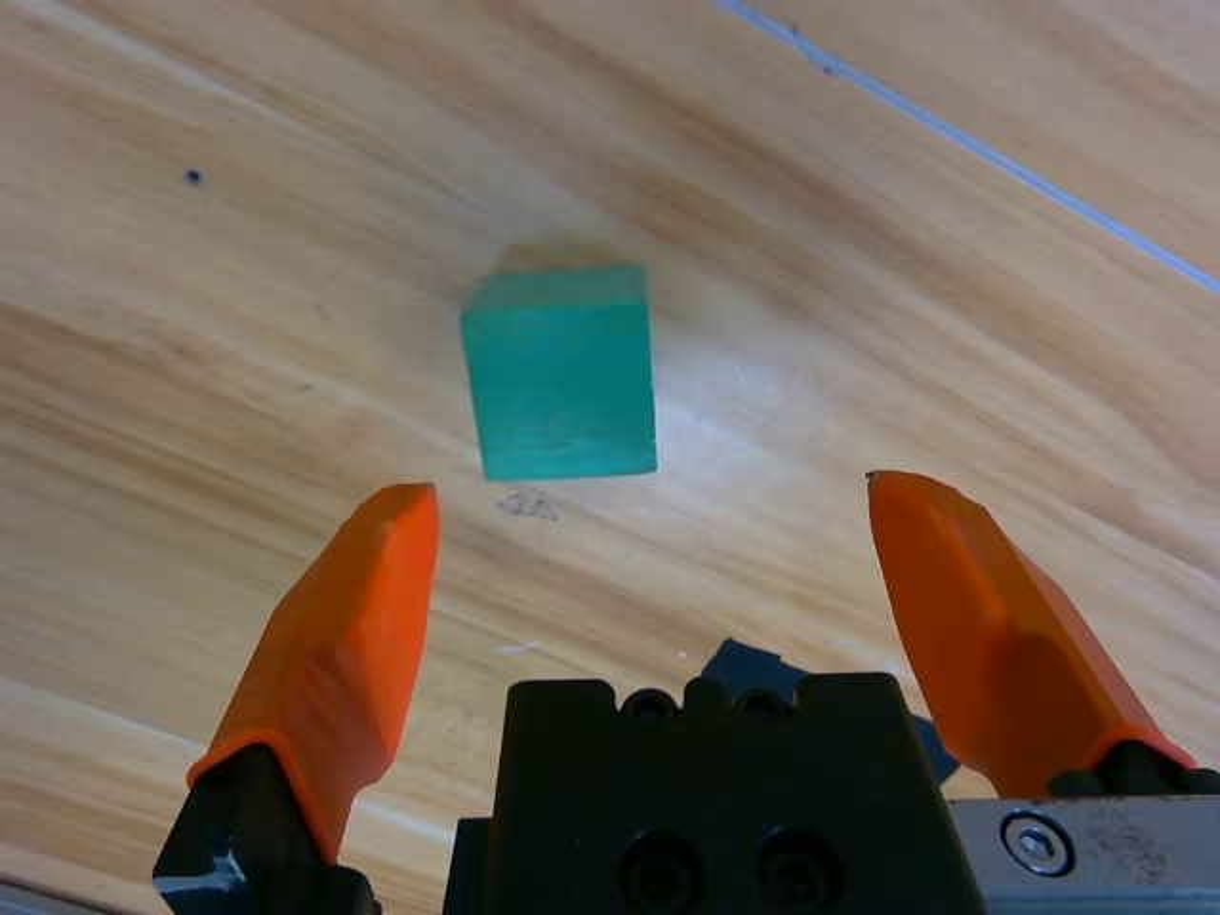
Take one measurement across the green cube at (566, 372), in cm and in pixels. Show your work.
Actual span ≈ 4.1 cm
Opposite edges: (468, 379), (653, 367)
Span in pixels = √((653 − 468)² + (379 − 367)²) = 185 px
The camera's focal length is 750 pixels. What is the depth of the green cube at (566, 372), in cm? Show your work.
Distance = focal length × actual span ÷ span in pixels = 750 × 4.1 ÷ 185 = 16.6 cm
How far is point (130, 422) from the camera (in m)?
0.215
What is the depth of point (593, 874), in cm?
6.1
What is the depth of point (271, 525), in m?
0.229
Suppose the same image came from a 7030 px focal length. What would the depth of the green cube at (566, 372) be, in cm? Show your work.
Distance = focal length × actual span ÷ span in pixels = 7030 × 4.1 ÷ 185 = 155.8 cm
